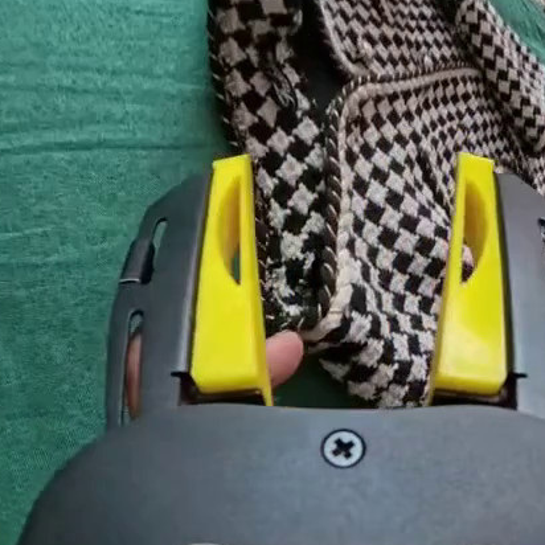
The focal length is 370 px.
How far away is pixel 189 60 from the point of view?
224 millimetres

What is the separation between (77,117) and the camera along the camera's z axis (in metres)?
0.190

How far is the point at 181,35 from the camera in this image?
22.1cm

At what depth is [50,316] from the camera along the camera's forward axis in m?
0.185

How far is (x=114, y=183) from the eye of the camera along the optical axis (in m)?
0.202

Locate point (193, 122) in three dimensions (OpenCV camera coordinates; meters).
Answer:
(-0.054, -0.093, 0.226)

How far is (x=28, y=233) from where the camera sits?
0.180 m

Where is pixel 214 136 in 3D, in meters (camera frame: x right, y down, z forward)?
(-0.040, -0.086, 0.233)

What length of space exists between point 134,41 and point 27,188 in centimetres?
11.4

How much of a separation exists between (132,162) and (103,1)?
11.3 cm

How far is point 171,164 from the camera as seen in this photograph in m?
0.219

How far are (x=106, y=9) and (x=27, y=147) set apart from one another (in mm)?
105

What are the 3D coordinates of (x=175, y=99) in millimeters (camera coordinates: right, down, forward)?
(-66, -105, 220)

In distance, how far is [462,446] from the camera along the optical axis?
5.1cm

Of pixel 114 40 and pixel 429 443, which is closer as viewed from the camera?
pixel 429 443

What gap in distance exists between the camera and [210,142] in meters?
0.231

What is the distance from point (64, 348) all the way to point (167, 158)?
123mm

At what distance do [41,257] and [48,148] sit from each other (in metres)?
0.058

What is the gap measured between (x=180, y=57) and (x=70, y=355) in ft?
0.633

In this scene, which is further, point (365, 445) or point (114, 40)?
point (114, 40)
